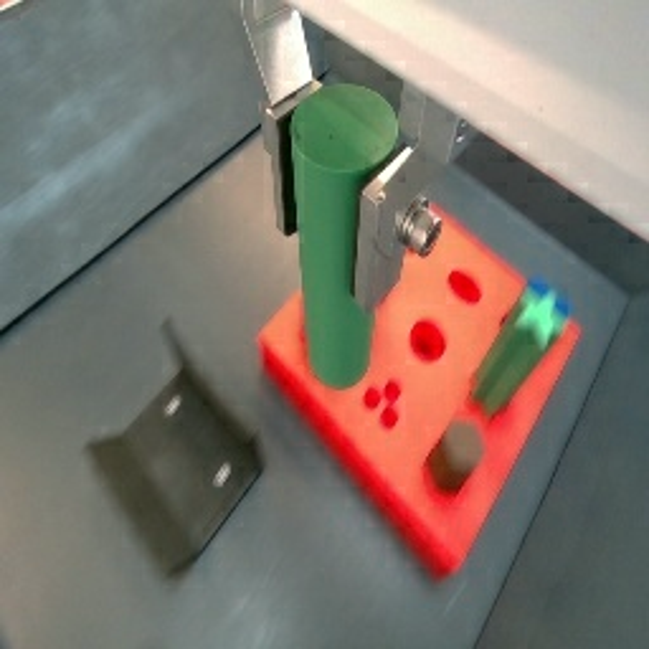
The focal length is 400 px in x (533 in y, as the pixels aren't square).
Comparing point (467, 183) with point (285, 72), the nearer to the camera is point (285, 72).
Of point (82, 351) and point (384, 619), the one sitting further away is point (82, 351).
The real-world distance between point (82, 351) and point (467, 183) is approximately 509 mm.
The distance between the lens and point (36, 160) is 441 mm.
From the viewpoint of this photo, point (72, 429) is 392 mm away.
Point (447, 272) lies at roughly 421 mm from the camera.
